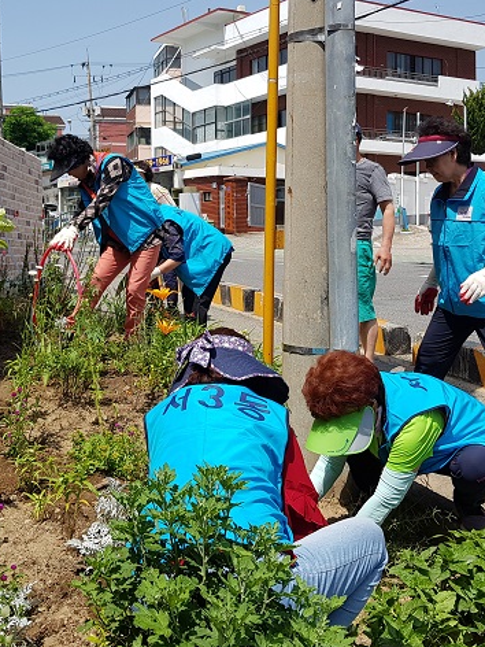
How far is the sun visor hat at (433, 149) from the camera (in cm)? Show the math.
Edges: (403, 157), (458, 146)
Physical span: about 24.0 cm
Span in the image = sqrt((458 - 403)^2 + (157 - 146)^2) = 56 px
Focal length: about 830 px
Distance from the camera = focal length * physical span / span in the image = 830 * 24.0 / 56 = 355.7 cm
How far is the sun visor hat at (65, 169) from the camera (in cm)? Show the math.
Edges: (50, 173), (89, 155)
Physical span: about 24.7 cm
Span in the image = sqrt((89 - 50)^2 + (173 - 155)^2) = 43 px
Distance from the camera = focal length * physical span / span in the image = 830 * 24.7 / 43 = 476.8 cm
